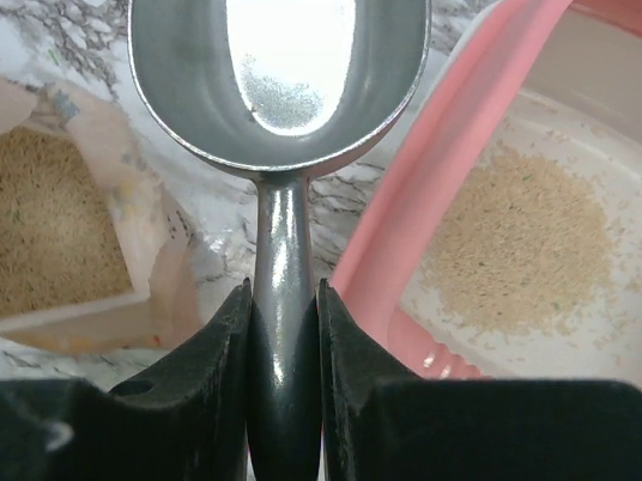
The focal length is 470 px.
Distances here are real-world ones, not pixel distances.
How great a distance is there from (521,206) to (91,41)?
0.402 m

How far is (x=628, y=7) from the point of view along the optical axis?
320 mm

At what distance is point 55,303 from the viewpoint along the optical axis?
0.915 ft

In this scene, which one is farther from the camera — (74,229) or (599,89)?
(599,89)

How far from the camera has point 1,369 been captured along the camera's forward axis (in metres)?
0.342

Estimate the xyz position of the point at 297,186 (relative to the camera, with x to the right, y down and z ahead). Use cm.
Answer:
(-0.7, -1.5, 13.0)

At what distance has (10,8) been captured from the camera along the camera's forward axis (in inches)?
16.09

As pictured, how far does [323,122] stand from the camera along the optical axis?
154mm

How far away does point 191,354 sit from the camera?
0.088 metres

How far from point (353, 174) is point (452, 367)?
0.608 ft

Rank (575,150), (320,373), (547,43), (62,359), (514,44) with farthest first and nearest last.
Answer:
(575,150) → (547,43) → (62,359) → (514,44) → (320,373)

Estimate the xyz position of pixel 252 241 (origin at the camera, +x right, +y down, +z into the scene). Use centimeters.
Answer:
(-5.6, 0.0, 38.0)

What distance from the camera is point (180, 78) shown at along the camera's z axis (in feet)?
0.460

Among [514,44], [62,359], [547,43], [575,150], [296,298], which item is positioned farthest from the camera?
[575,150]

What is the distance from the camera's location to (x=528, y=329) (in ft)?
1.247

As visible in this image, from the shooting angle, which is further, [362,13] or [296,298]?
[362,13]

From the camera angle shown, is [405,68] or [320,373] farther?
[405,68]

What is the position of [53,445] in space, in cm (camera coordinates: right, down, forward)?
(-1.8, 1.4, 3.1)

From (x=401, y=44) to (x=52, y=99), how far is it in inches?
5.83

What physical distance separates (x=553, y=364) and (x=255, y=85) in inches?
13.32

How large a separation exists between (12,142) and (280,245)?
259 millimetres

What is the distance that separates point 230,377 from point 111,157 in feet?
0.529

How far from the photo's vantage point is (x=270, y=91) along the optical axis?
15.4cm
